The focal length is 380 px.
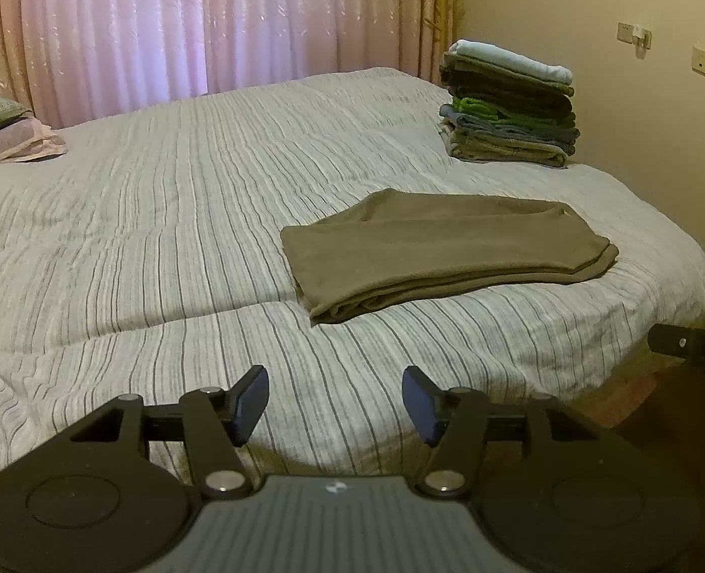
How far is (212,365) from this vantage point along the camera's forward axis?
0.279m

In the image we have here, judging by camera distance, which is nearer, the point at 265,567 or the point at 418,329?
the point at 265,567

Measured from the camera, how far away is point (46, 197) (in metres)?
0.544

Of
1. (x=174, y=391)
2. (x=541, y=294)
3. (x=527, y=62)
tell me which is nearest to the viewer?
(x=174, y=391)

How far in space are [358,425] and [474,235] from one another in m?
0.284

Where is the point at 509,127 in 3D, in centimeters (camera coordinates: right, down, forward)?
(32.3, -32.4, 67.8)

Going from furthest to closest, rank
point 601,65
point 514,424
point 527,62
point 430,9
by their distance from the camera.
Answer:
1. point 430,9
2. point 601,65
3. point 527,62
4. point 514,424

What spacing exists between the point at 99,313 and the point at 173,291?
0.287 feet

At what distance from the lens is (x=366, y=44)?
161.1 cm

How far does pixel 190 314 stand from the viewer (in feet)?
1.139

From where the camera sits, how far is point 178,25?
1160 millimetres

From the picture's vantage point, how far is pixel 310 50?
4.944 feet

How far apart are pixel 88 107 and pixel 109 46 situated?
0.897 ft

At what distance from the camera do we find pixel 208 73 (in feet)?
4.459

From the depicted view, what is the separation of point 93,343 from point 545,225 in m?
0.555

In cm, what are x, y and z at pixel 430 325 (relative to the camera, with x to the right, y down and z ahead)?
(6.5, 3.2, 30.9)

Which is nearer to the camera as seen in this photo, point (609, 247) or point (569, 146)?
point (609, 247)

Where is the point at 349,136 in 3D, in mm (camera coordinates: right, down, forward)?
(-5, -325, 774)

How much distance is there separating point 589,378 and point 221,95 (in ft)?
4.217

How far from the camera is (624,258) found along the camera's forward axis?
0.425 metres

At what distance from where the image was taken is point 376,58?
170.7 centimetres

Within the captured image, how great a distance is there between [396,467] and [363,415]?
4.8cm

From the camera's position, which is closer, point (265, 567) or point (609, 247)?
point (265, 567)
